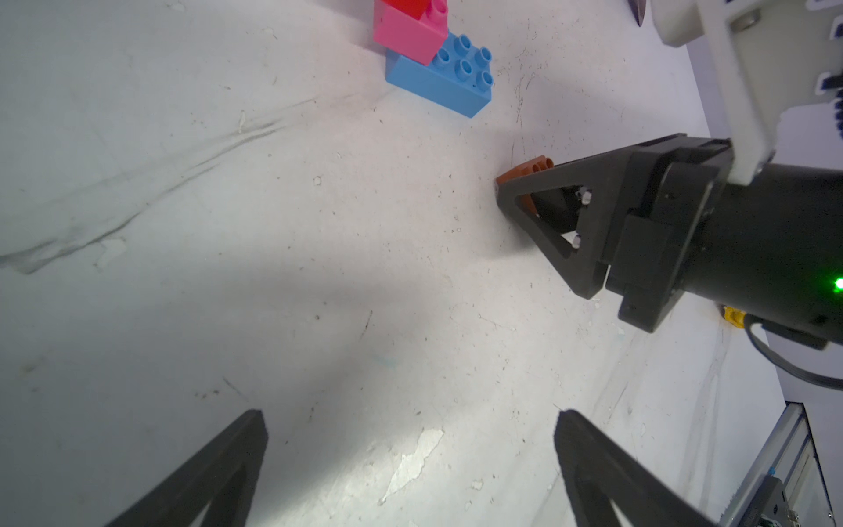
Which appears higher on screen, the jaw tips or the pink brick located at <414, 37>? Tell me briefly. The pink brick located at <414, 37> is higher in the frame.
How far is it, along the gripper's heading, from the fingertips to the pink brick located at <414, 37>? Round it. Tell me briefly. Around 0.11 m to go.
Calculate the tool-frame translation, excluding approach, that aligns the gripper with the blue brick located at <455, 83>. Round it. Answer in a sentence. It's 0.02 m right and 0.10 m up in the gripper's frame.
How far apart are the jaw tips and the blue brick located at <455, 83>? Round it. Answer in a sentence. I'd put it at 0.16 m.
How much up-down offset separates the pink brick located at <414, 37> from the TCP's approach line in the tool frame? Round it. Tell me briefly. 0.11 m up relative to the gripper axis.
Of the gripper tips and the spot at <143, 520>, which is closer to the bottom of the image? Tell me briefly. The spot at <143, 520> is closer to the bottom edge than the gripper tips.
